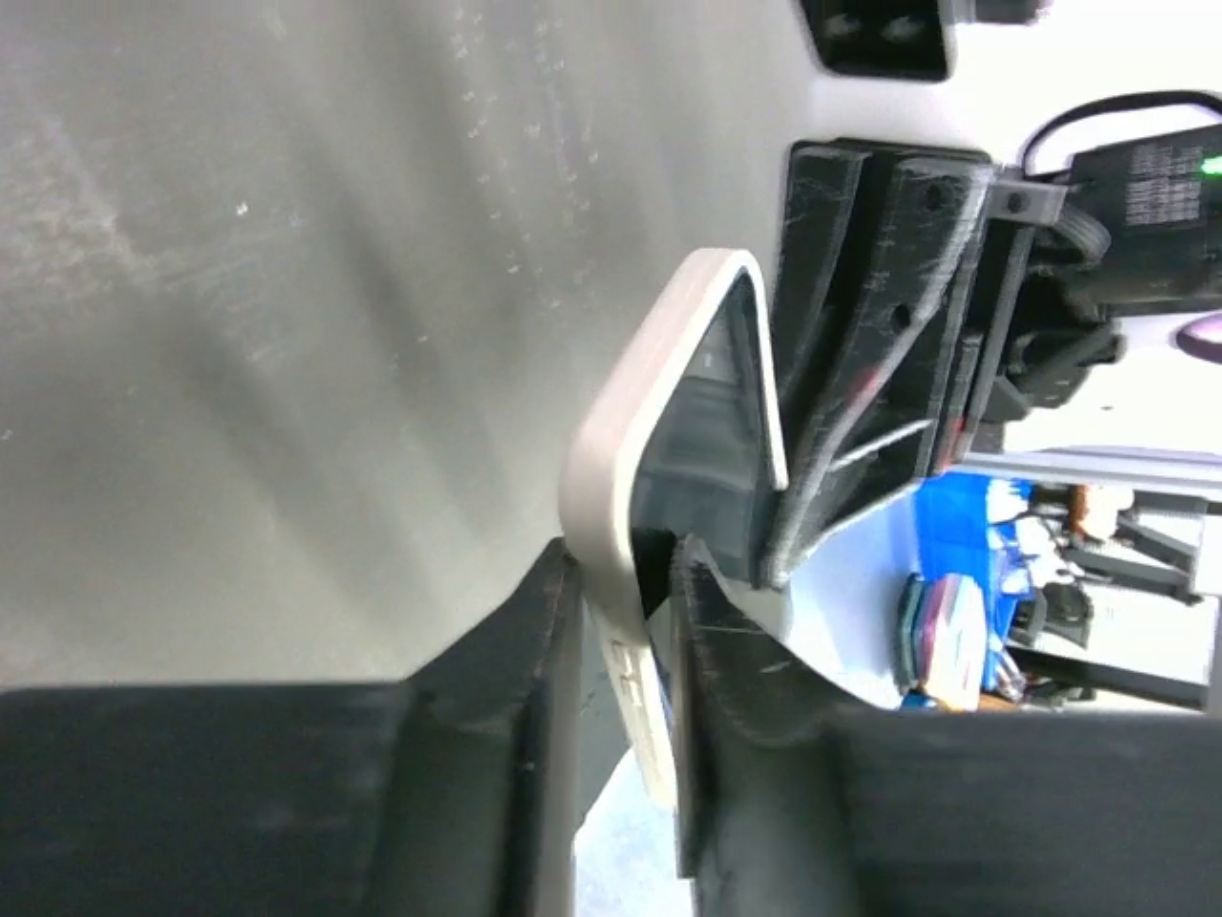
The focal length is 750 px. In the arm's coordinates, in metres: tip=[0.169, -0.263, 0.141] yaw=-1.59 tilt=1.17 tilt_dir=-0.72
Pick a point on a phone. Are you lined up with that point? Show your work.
Phone: at (676, 453)
Going straight down, the gripper lands at: (270, 503)
Error right in the picture ≈ 0.008 m
Error up in the picture ≈ 0.020 m
Picture right, in the arm's axes = (cos(yaw), sin(yaw)) = (cos(-1.59), sin(-1.59)) = (-0.019, -1.000)
Picture up, in the arm's axes = (-sin(yaw), cos(yaw)) = (1.000, -0.019)
Move = error right × picture right + error up × picture up = 0.008 × (-0.019, -1.000) + 0.020 × (1.000, -0.019) = (0.020, -0.008) m
Target = tip + move = (0.169, -0.263) + (0.020, -0.008) = (0.189, -0.271) m
Length of the move = √(0.020² + (-0.008)²) = 0.022 m
Lined up (within 0.02 m)? 0.022 ≥ 0.02, so no
